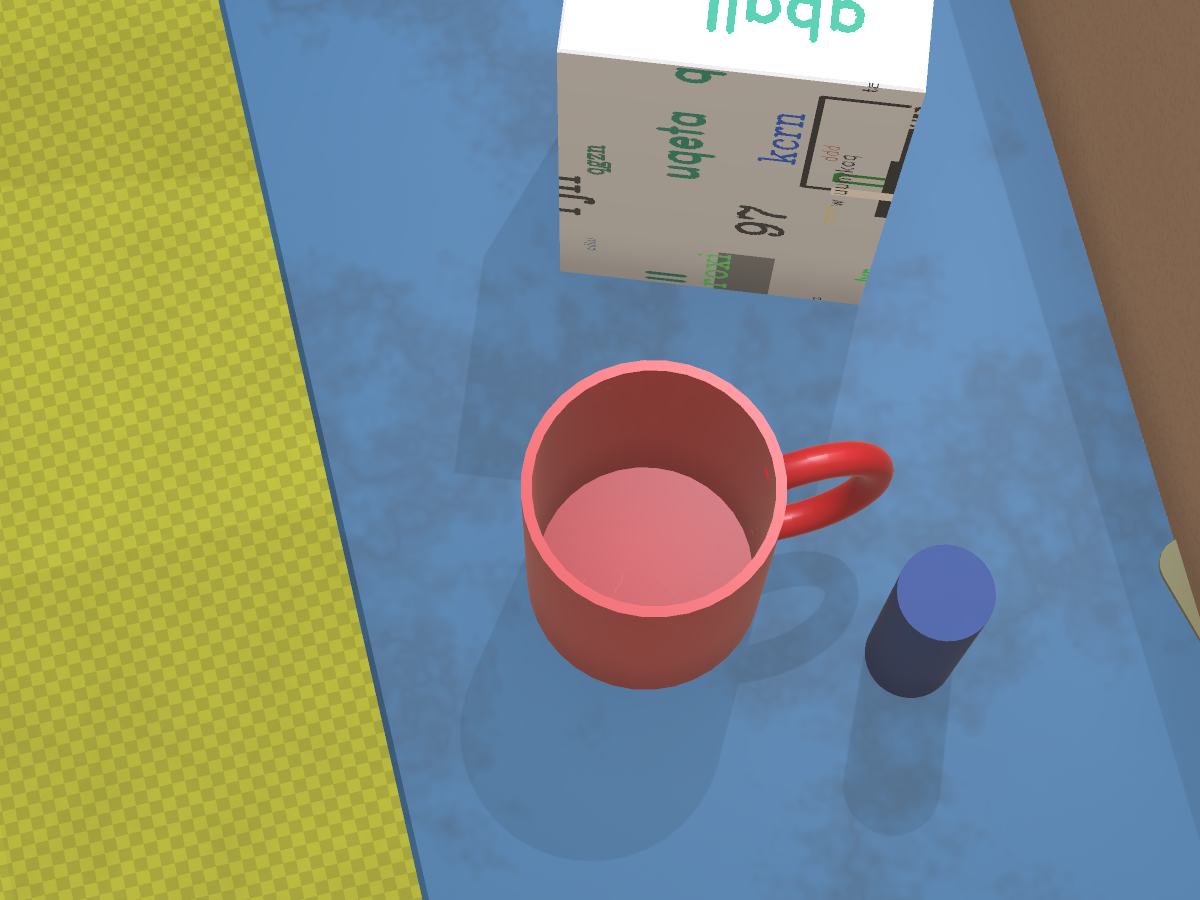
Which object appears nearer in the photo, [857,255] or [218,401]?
[857,255]

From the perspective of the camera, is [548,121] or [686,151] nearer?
[686,151]

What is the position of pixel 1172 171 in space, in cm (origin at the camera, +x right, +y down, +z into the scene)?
(16.1, -7.8, 73.0)

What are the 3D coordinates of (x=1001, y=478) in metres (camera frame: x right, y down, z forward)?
(0.126, 0.009, 0.814)

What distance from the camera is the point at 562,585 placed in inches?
27.70

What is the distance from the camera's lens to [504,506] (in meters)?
0.810

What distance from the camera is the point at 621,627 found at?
713 millimetres

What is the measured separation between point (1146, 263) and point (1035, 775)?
0.518ft

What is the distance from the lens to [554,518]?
0.805 m

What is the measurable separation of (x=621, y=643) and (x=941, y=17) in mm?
256

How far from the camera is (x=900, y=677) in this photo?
77.1 cm

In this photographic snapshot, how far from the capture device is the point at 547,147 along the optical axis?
84.4 centimetres

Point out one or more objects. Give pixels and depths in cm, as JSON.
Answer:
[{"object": "box", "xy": [735, 139], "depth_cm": 71.4}, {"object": "mug", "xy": [667, 518], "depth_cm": 80.5}]

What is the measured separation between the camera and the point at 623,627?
0.713 m

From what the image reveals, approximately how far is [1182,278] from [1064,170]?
0.106 metres

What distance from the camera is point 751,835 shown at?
0.782 metres

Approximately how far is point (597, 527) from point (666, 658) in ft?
0.221

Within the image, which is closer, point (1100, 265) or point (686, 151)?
point (686, 151)
